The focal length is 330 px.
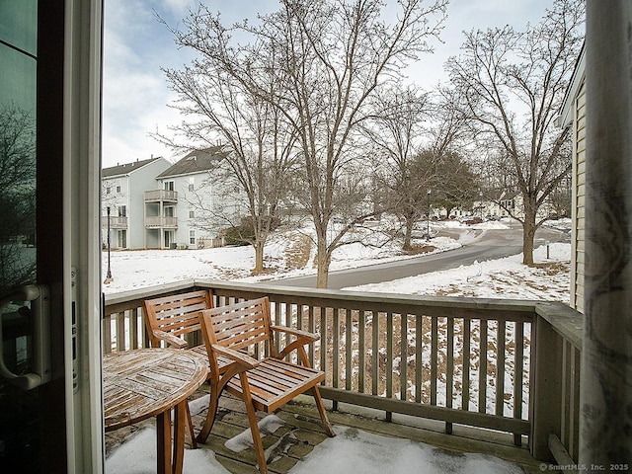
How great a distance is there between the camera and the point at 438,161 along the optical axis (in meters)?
5.50

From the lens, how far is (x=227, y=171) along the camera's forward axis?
19.9ft

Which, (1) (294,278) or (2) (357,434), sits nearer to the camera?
(2) (357,434)

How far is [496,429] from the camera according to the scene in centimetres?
198

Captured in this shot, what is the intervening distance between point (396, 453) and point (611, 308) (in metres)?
1.74

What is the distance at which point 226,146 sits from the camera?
20.0ft

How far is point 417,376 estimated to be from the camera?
7.30 ft

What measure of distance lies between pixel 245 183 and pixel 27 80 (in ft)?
17.6

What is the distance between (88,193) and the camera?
0.65 m

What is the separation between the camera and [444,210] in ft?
18.8

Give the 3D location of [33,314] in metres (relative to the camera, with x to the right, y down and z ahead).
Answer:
(-0.51, 0.14, 0.60)

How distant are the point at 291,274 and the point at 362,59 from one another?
4055mm

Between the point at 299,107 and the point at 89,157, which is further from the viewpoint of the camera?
the point at 299,107

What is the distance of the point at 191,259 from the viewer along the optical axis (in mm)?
5508

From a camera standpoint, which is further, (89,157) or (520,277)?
(520,277)

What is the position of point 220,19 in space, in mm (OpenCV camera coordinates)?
(-1378, -3149, 4754)

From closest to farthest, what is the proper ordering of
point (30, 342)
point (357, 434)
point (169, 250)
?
1. point (30, 342)
2. point (357, 434)
3. point (169, 250)

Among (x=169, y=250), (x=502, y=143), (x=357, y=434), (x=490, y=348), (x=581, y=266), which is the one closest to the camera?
(x=357, y=434)

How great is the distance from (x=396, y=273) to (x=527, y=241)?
91.1 inches

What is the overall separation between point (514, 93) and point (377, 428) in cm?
682

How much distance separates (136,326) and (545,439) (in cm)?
276

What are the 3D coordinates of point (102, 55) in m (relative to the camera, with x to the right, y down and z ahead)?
(-0.46, -0.39, 0.71)

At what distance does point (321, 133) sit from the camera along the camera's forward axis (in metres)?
5.34
